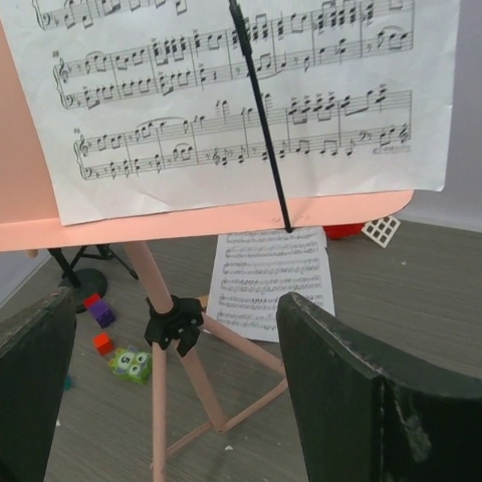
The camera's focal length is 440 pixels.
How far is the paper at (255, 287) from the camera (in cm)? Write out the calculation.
Real size ~ 20.9 cm
Edge pixels: (210, 292), (330, 281)
Apparent size = sqrt((330 - 210)**2 + (292 - 281)**2) = 121 px
Distance = focal length * real size / apparent size = 440 * 20.9 / 121 = 76.0 cm
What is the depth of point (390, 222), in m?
0.794
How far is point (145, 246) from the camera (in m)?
0.361
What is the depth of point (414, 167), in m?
0.207
